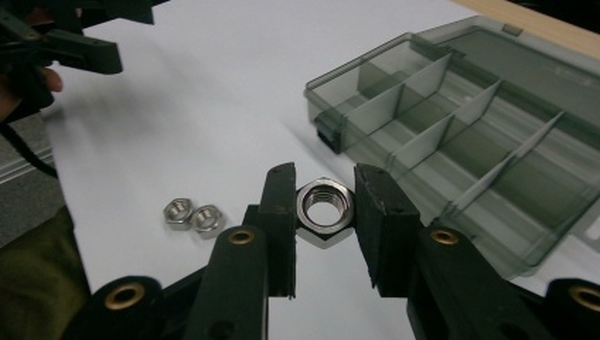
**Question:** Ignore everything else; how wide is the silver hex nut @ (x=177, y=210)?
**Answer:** 1.8 cm.

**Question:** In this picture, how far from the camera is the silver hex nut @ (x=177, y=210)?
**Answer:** 22.7 cm.

